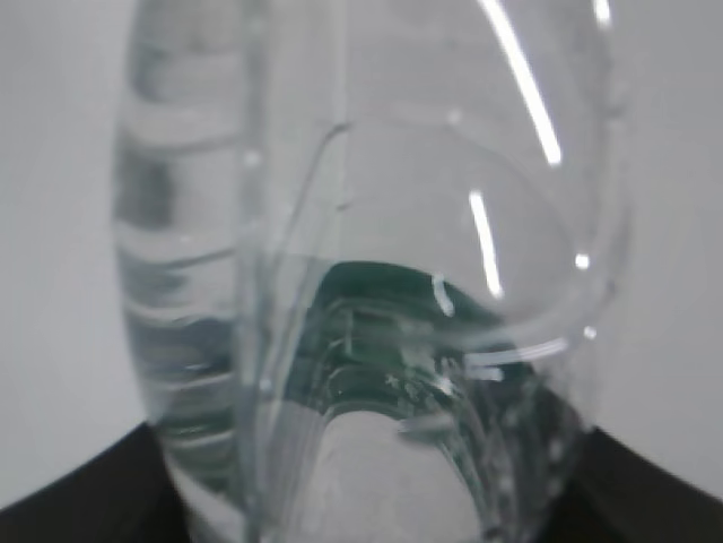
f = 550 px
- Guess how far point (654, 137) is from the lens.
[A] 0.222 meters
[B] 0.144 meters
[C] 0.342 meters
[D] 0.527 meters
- A
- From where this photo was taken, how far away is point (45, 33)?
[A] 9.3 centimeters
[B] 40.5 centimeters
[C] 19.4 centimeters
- C
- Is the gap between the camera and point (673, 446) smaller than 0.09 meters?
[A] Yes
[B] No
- B
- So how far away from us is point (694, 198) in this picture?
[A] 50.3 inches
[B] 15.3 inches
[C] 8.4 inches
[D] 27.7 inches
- C
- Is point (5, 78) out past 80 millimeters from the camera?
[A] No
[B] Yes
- B
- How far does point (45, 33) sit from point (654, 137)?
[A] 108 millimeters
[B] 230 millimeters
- B
